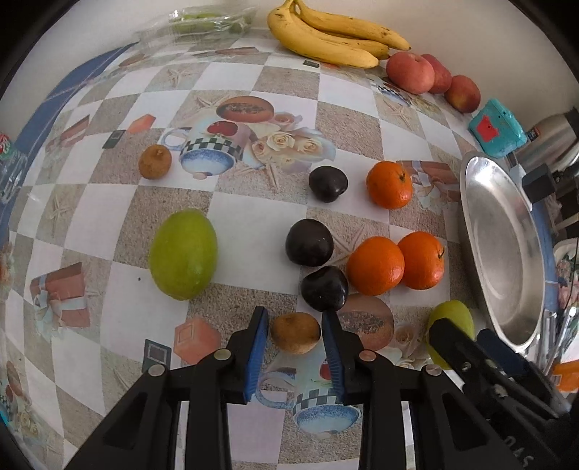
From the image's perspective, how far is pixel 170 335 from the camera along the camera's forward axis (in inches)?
4.54

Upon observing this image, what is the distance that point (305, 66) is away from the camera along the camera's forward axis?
201 millimetres

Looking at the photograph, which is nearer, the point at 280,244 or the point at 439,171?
the point at 280,244

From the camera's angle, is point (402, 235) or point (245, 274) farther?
point (402, 235)

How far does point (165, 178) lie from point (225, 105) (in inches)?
3.57

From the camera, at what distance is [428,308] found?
0.149 meters

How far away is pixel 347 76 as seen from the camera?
0.208 meters

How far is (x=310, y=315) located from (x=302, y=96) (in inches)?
7.95

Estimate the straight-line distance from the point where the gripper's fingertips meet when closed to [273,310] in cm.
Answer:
1.2

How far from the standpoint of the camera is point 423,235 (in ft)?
0.424

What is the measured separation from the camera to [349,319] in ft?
0.450

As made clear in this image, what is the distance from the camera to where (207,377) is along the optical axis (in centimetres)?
6.4

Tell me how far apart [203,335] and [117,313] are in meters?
0.065

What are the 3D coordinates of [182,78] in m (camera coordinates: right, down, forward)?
(-0.125, -0.200, 0.169)

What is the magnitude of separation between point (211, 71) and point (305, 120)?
0.454 feet

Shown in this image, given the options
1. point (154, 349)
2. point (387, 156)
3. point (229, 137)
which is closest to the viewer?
point (154, 349)

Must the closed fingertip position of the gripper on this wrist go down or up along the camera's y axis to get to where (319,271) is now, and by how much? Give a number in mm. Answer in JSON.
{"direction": "up", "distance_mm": 25}

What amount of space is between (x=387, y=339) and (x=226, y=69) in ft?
1.017

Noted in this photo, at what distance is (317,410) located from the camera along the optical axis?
116 millimetres

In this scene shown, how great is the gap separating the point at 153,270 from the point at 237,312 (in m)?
0.055

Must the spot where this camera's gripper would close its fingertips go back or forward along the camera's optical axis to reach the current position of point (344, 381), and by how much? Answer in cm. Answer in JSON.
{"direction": "back", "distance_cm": 6.1}

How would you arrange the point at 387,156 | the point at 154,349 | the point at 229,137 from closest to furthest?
the point at 154,349 < the point at 229,137 < the point at 387,156

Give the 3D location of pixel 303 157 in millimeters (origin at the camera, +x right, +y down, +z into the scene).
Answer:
(8, -77, 163)

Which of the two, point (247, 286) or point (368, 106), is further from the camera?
point (368, 106)

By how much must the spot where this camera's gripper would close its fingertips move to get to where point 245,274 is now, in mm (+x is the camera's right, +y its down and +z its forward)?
(-29, -23, 3)

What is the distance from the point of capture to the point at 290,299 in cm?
13.5

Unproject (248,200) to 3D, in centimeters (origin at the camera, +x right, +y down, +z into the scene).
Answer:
(-3.0, -3.7, 14.7)
